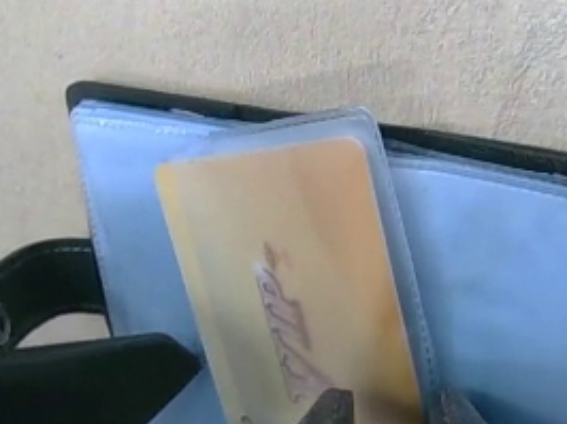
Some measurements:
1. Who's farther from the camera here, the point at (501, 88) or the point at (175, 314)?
The point at (175, 314).
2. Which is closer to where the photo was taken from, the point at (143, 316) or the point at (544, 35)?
The point at (544, 35).
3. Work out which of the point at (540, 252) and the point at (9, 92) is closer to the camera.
The point at (540, 252).
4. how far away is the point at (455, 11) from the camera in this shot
~13.2 cm.
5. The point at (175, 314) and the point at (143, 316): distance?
~1.2 cm.
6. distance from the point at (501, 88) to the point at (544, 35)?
~1.1 cm.
